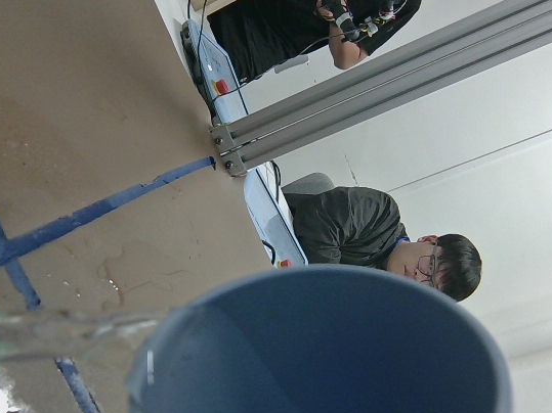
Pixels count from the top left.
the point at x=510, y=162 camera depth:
235.8cm
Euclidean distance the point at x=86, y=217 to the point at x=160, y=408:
19.0cm
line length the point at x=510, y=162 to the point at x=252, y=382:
249.9cm
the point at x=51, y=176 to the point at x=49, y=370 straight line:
11.9cm
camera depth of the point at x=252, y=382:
16.7cm
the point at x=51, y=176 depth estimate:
29.3cm
